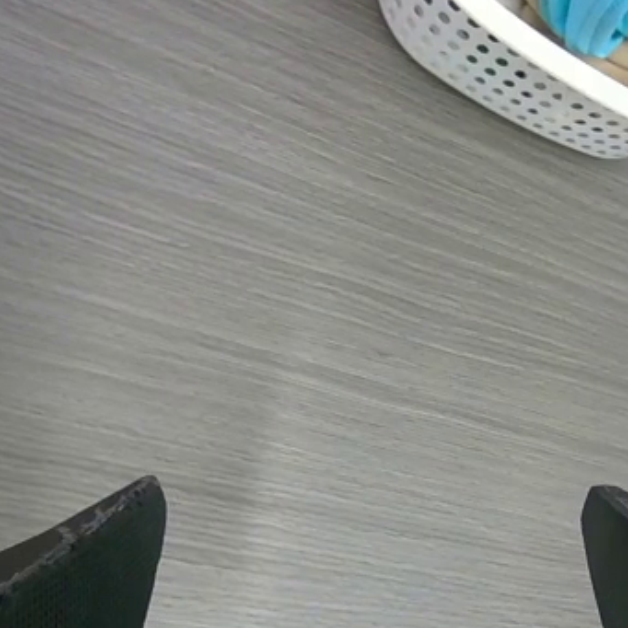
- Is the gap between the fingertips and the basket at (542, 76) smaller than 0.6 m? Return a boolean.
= True
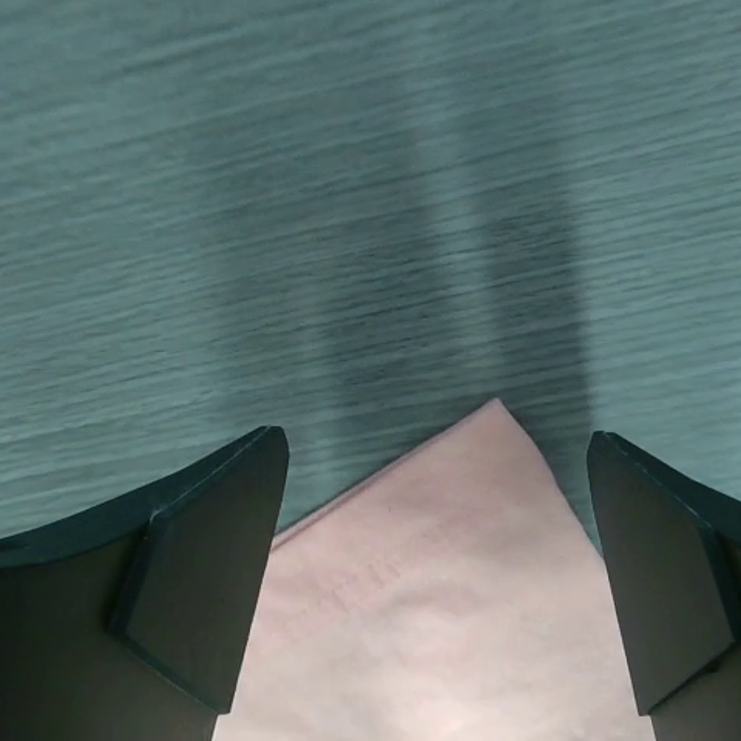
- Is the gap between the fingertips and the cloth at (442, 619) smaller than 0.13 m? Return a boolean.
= True
